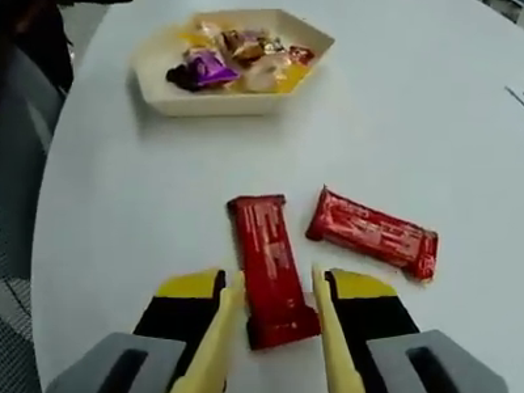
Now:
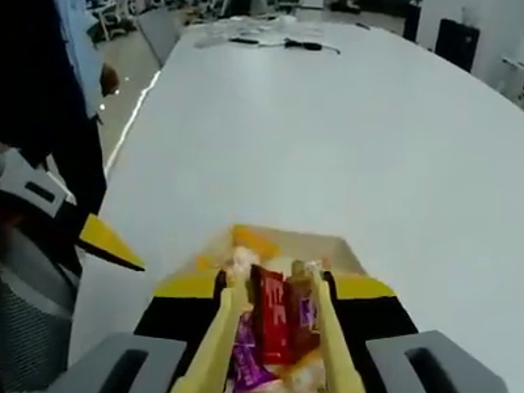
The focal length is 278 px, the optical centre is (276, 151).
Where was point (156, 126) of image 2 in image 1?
[126, 8]
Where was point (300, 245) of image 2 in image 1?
[248, 19]
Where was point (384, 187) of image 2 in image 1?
[318, 6]
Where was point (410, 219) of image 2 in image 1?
[342, 18]
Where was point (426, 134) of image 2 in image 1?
out of view
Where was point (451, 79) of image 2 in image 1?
out of view
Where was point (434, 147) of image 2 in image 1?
out of view
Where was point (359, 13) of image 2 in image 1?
out of view
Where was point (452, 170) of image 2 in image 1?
[382, 3]
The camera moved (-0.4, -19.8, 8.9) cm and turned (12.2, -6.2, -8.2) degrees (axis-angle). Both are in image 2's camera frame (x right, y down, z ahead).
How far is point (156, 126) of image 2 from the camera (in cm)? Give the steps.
In image 1: (126, 8)
Lens distortion: too large to triangulate
Estimated depth ≈ 49.8 cm
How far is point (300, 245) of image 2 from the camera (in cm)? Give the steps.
In image 1: (248, 19)
Lens distortion: too large to triangulate
Estimated depth ≈ 27.5 cm
